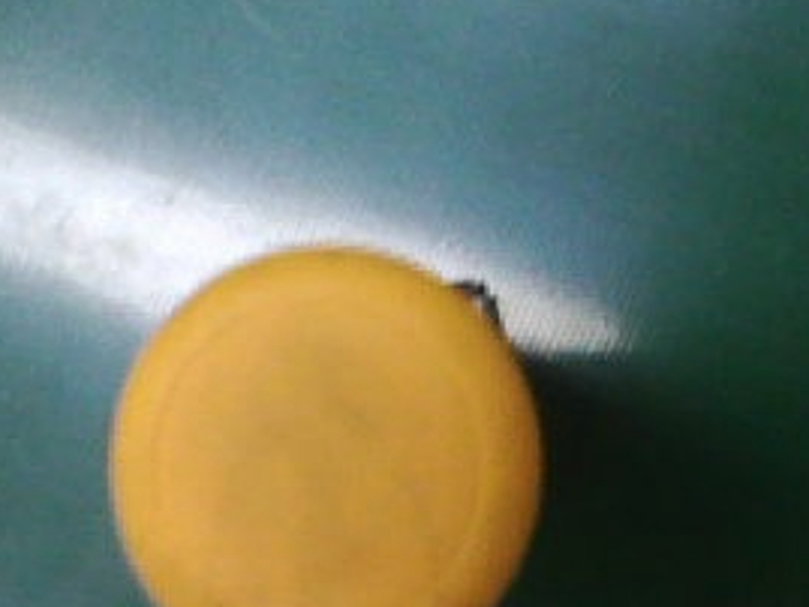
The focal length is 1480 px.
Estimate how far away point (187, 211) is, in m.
0.205
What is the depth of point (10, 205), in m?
0.211
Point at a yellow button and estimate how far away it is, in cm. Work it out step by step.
Pixel: (326, 446)
Opposite edges: (112, 470), (542, 470)
Apparent size = 542 - 112 = 430 px
Physical size ≈ 3.7 cm
Depth = focal length × physical size / apparent size = 1480 × 3.7 / 430 = 12.7 cm
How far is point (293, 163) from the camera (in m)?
0.202
